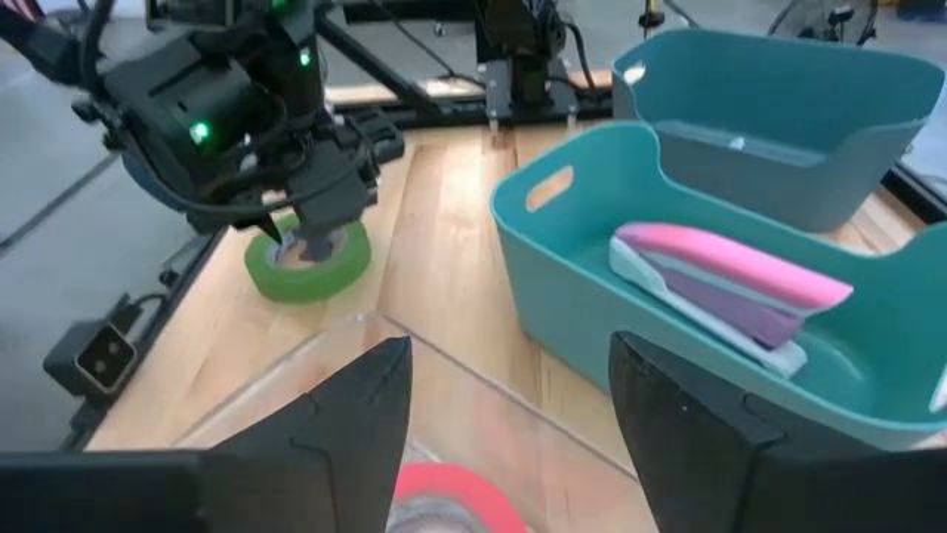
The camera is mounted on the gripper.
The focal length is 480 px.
(1) Looking from the camera, where would a wedge on the green tape roll stop it from drifting sideways into the pink stapler, right or left?
Solution: right
(2) If x were measured leftward from the right edge, which of the green tape roll and the image centre would have the higher x, the centre or the object?
Solution: the object
(3) In photo terms, if a rope tied to the pink stapler is pulled rightwards, does the pink stapler move toward the centre or away from the centre?
Solution: away from the centre
